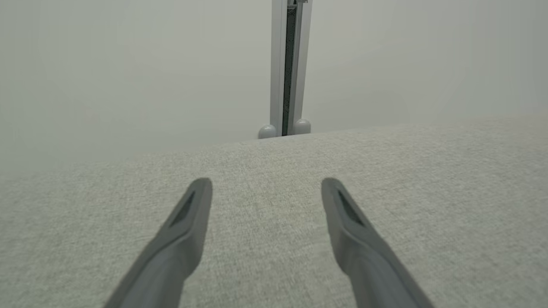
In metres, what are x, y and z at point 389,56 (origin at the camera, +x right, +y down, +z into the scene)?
(0.252, -0.212, 0.627)

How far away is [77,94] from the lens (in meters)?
0.473

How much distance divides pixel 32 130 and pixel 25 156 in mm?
55

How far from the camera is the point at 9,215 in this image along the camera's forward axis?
0.161 metres

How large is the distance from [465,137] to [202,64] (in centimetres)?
42.2

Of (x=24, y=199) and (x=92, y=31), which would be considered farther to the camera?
(x=92, y=31)

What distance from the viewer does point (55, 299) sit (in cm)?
10.8

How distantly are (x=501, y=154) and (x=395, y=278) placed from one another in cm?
23.4

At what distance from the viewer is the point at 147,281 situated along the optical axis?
6.4cm

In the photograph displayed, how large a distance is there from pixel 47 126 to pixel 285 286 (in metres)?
0.544

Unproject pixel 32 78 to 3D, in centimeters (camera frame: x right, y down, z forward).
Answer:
(-37.9, -12.0, 44.4)

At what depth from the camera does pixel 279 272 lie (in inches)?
4.76

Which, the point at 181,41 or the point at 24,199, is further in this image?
the point at 181,41

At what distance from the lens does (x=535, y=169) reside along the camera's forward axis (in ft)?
0.669

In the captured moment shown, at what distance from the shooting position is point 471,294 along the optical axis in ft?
0.358

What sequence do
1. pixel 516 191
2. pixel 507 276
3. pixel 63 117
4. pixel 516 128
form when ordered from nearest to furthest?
1. pixel 507 276
2. pixel 516 191
3. pixel 516 128
4. pixel 63 117

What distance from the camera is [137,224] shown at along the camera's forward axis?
153mm

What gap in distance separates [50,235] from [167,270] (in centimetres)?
12.2

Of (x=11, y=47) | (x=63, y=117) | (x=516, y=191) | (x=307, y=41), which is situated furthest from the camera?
(x=307, y=41)

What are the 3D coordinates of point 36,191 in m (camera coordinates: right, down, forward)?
(-0.164, 0.025, 0.187)

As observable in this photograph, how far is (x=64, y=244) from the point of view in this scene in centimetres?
13.8

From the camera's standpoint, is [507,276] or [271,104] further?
[271,104]

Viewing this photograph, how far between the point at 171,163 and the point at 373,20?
53.0 cm
